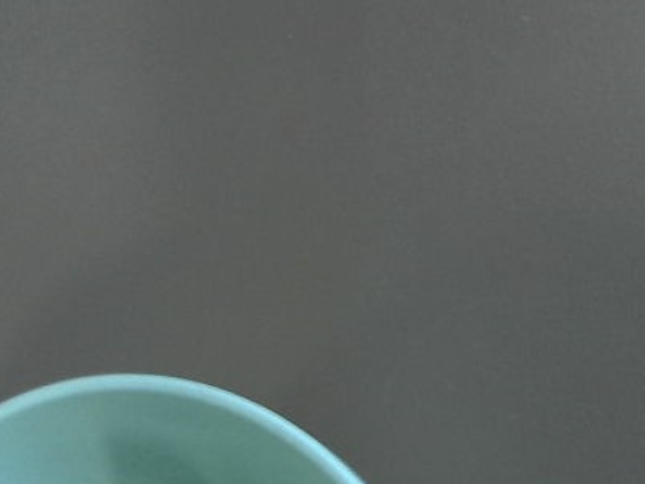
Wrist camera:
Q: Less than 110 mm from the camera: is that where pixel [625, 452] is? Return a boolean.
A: false
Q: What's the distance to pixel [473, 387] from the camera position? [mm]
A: 194 mm
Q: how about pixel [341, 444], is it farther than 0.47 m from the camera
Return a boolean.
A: false
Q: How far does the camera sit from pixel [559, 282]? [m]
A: 0.192 m
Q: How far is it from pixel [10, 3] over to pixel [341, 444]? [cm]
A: 19.1 cm
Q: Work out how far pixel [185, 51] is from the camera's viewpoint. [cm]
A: 24.4 cm
